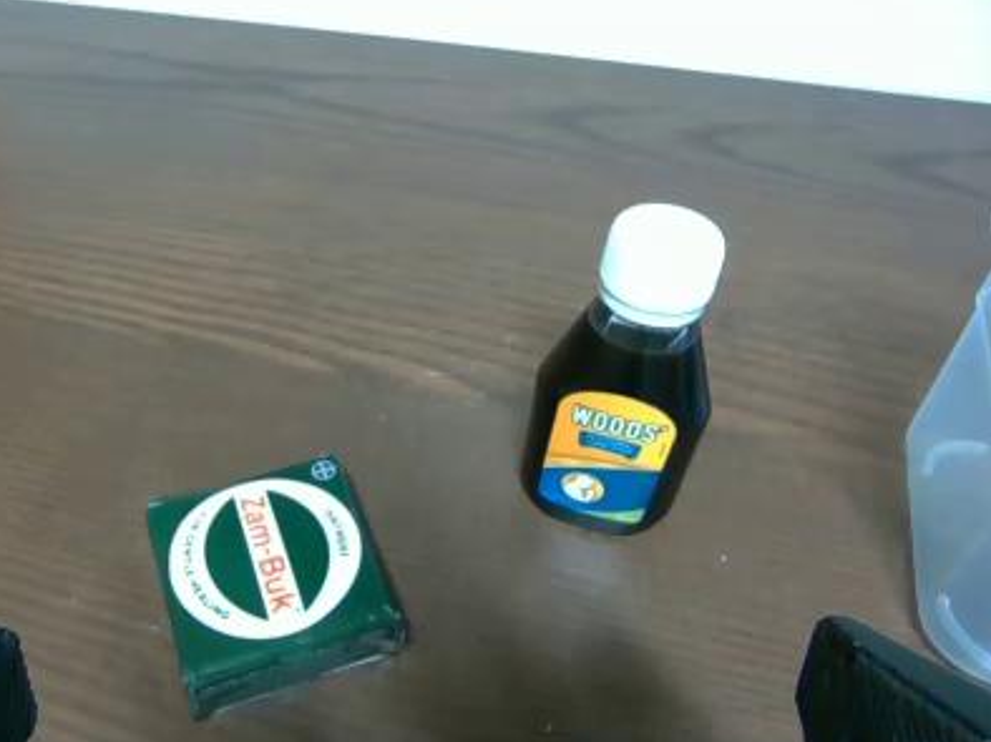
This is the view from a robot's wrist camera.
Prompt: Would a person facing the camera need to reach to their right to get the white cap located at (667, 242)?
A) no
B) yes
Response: A) no

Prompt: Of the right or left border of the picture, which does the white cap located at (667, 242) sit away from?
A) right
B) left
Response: B) left

